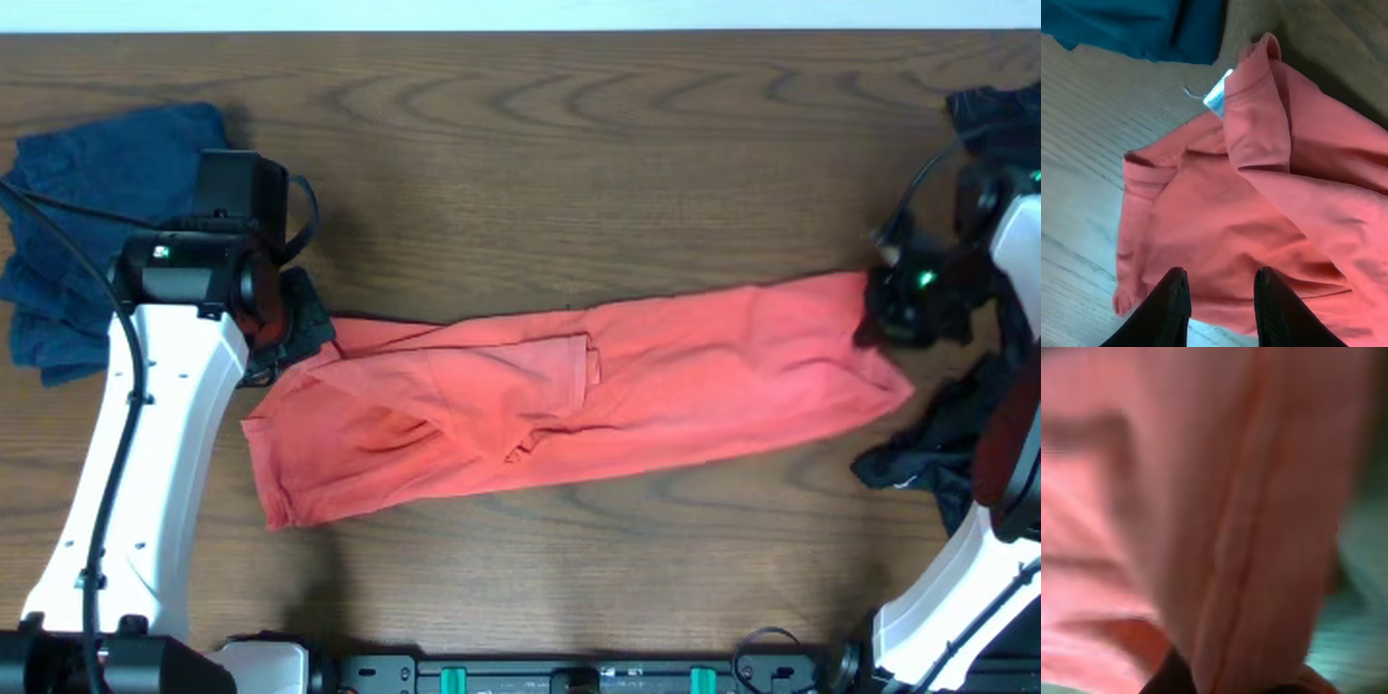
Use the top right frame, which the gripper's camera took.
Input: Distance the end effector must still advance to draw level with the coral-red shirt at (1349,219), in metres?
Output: 0.121 m
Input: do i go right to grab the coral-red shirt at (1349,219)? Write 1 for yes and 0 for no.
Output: 1
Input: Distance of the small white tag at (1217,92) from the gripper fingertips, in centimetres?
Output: 17.0 cm
